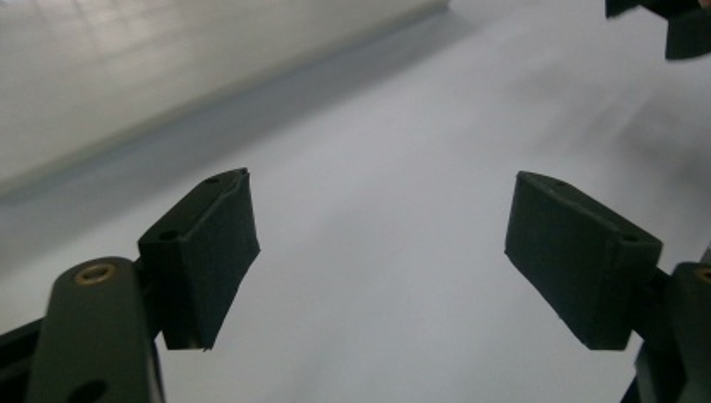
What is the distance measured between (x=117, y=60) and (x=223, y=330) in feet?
0.651

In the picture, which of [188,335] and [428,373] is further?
[428,373]

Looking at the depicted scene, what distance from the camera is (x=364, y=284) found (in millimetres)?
206

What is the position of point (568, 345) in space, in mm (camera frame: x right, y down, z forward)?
(118, 80, 204)

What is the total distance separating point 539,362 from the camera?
0.196 metres

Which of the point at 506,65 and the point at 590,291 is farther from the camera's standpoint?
the point at 506,65

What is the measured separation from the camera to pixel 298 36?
0.292 meters

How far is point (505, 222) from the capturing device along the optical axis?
24.3cm

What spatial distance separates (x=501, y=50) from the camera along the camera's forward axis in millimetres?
352

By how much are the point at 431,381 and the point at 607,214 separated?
136mm

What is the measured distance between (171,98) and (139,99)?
0.76 inches

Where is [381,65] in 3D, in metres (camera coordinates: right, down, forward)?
(0.022, -0.115, 0.313)

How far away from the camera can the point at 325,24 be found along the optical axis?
30.6 centimetres

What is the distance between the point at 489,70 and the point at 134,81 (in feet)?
0.927

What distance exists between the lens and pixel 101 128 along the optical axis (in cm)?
22.0

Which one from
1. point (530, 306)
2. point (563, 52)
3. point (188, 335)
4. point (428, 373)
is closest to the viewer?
point (188, 335)

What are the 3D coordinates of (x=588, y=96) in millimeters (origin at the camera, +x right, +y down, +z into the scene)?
(212, -95, 334)

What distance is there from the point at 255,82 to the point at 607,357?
281mm

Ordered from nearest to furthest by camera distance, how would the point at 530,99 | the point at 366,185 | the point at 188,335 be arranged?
the point at 188,335 → the point at 366,185 → the point at 530,99

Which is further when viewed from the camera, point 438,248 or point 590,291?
point 438,248

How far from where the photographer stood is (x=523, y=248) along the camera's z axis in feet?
0.335

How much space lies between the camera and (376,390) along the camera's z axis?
17.8 cm

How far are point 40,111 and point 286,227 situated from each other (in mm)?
162
